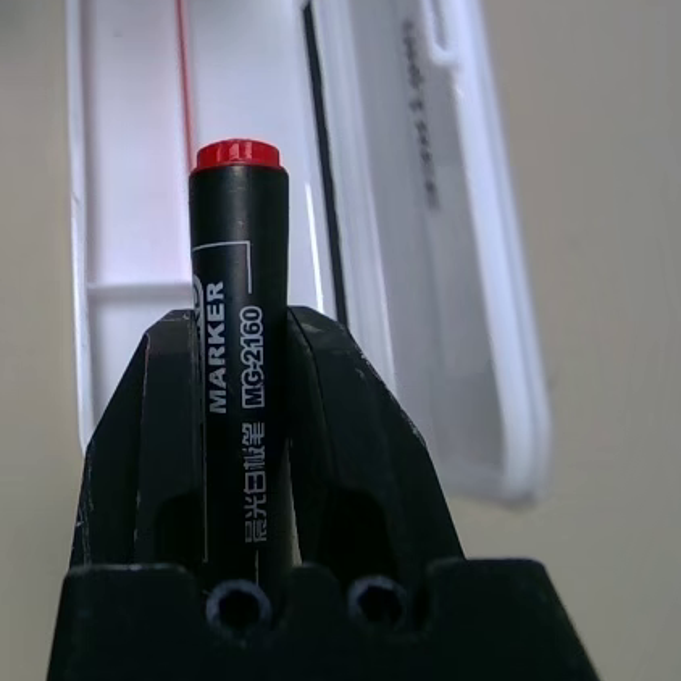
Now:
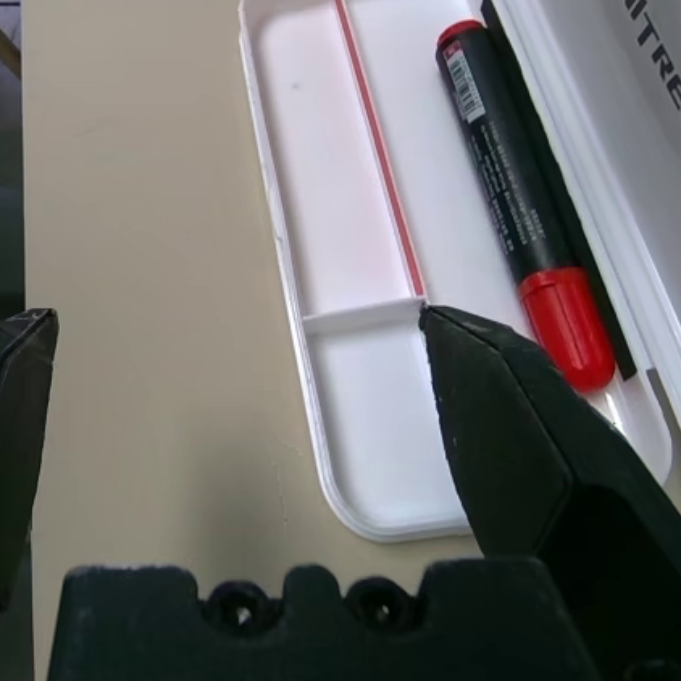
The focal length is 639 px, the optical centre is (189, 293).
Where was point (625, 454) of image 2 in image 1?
on the gripper
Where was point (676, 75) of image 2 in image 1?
[428, 153]
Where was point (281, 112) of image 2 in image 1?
[98, 60]
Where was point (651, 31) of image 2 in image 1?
[419, 104]
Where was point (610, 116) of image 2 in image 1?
[382, 159]
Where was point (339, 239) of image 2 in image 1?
[134, 210]
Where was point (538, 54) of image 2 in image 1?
[339, 75]
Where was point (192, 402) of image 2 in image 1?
out of view
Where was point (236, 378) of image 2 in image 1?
[12, 333]
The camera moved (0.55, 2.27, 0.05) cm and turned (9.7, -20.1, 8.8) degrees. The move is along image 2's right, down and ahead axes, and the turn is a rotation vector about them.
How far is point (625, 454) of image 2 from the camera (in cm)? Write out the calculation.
In image 1: it moves with the camera, so can't triangulate
Estimated depth ≈ 7.8 cm
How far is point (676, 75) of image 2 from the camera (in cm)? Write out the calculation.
In image 1: (428, 153)
Lens distortion: too large to triangulate
Estimated depth ≈ 12.8 cm
